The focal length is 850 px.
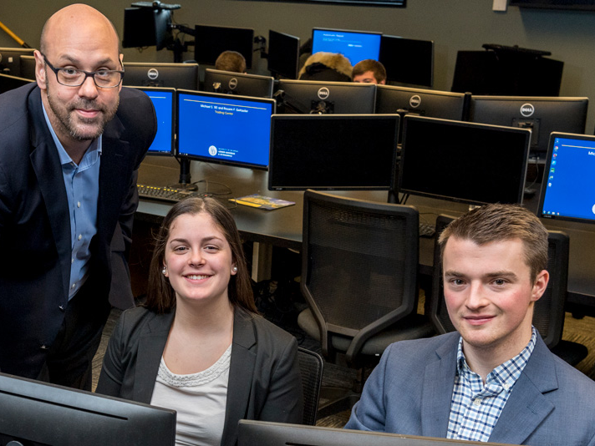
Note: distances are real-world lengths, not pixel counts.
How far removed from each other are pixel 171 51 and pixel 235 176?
4936mm

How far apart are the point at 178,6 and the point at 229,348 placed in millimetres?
7004

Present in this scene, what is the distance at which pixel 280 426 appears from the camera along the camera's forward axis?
109 cm

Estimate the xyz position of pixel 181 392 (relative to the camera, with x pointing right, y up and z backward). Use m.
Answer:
(-0.26, -0.37, -1.86)

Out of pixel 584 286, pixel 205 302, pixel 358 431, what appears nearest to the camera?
pixel 358 431

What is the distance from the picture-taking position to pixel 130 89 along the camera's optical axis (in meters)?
2.28

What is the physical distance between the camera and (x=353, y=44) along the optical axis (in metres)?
7.15

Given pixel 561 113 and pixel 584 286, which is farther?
pixel 561 113

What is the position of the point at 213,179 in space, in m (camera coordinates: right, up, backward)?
(-0.41, 0.21, -4.14)

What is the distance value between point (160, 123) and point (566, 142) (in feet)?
6.00

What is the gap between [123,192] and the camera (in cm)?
213

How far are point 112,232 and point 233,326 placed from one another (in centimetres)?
46

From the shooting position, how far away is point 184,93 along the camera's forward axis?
12.6 ft

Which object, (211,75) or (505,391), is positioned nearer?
(505,391)

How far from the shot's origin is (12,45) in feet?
32.3

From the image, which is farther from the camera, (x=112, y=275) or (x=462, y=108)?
(x=462, y=108)

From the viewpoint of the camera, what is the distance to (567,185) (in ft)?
10.5

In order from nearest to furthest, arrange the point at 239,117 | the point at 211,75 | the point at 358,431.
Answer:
1. the point at 358,431
2. the point at 239,117
3. the point at 211,75

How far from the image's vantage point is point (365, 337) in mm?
2901

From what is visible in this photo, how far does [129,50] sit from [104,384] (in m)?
7.68

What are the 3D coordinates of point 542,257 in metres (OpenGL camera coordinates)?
(0.43, -0.06, -1.50)

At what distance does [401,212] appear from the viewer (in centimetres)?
272

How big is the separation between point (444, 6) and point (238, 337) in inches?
232
